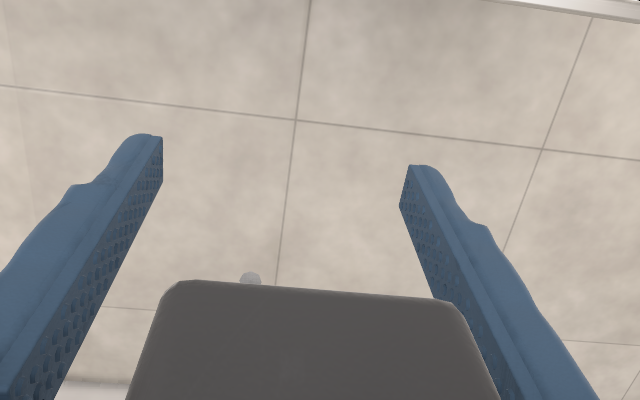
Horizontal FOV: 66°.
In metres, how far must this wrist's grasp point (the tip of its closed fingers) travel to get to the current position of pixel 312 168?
1.03

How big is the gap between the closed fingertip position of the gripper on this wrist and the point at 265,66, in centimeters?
95.1

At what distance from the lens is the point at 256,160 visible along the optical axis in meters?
1.18

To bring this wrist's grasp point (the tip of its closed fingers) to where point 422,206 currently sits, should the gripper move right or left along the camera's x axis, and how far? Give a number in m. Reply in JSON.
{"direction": "right", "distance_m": 0.042}

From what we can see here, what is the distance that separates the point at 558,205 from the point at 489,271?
1.30m

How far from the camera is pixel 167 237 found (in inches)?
49.90

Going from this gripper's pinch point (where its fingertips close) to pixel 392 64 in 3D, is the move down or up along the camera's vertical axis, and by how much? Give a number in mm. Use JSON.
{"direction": "up", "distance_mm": 286}

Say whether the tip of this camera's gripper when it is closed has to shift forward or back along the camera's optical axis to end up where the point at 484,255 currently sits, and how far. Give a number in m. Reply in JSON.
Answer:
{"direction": "back", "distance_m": 0.046}

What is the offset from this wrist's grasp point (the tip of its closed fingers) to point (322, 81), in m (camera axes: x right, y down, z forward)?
(0.017, -0.252, 0.925)

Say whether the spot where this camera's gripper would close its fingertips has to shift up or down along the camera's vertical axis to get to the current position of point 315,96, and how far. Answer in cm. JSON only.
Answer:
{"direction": "up", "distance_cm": 22.2}

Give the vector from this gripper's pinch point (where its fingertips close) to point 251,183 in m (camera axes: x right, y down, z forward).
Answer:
(-0.155, -0.031, 1.037)

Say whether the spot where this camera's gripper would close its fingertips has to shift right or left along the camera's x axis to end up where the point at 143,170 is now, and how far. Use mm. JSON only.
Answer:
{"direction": "left", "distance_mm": 38}

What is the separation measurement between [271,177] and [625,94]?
84.4 cm

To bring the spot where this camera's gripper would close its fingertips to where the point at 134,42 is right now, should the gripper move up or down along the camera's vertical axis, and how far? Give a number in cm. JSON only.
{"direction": "up", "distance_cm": 31.9}

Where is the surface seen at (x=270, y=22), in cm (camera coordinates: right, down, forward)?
(-10.3, -36.8, 102.8)

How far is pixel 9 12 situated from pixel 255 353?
3.934 feet

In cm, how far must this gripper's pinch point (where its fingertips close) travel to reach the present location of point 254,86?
96.3

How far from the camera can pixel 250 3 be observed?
100.9cm

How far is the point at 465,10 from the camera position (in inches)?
40.79

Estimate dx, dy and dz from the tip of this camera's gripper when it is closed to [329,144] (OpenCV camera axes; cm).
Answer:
(3.4, -12.1, 99.8)
